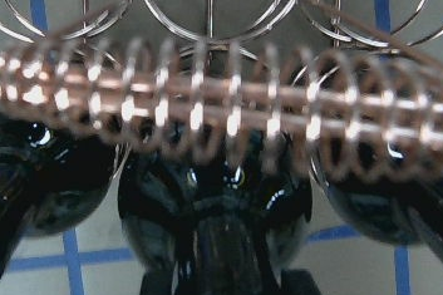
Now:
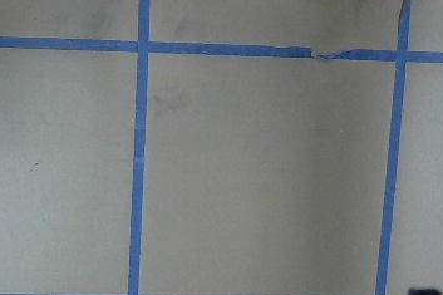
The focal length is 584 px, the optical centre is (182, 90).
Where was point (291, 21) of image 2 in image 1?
hidden
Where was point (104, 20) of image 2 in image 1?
hidden
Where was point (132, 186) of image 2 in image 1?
out of view
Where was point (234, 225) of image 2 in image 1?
out of view
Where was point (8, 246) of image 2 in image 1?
out of view
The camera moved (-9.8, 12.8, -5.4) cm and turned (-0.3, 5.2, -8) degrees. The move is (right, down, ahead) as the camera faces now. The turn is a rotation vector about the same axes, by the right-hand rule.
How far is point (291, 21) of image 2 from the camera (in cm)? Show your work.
Match in image 1: hidden, so can't triangulate
Estimated depth ≈ 53.0 cm
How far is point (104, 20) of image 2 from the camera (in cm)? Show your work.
Match in image 1: hidden, so can't triangulate
Estimated depth ≈ 52.0 cm
